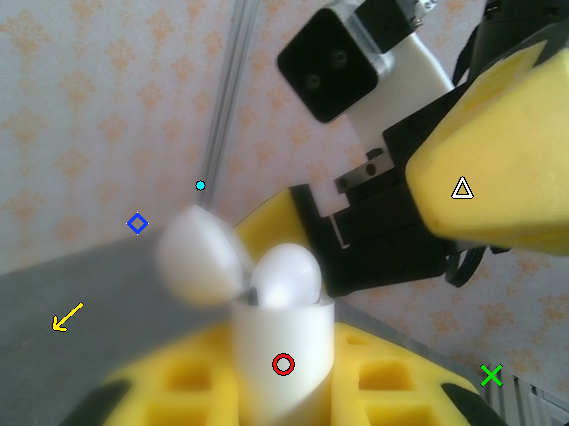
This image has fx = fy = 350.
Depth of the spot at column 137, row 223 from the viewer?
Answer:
769 mm
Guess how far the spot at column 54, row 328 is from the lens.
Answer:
466 mm
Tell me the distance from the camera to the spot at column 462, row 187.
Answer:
65 mm
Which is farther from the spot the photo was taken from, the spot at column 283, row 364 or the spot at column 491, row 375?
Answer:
The spot at column 491, row 375
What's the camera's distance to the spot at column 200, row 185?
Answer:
895 mm
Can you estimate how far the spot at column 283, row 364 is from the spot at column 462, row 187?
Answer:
46 mm
